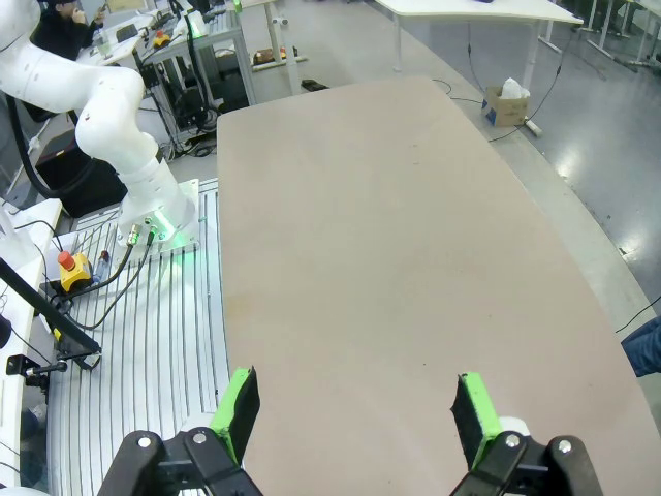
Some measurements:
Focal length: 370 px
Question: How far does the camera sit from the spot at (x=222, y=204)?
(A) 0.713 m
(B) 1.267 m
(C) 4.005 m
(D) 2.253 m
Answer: A

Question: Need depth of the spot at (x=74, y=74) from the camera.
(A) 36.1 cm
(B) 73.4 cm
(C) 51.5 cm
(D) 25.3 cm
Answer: C

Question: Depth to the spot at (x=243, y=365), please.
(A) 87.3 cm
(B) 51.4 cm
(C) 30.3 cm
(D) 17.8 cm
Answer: B

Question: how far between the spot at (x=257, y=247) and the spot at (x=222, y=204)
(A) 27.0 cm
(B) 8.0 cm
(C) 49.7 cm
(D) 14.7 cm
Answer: D

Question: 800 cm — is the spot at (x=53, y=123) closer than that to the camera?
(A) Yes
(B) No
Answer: A

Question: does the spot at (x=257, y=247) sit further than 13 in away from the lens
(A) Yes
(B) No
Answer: A

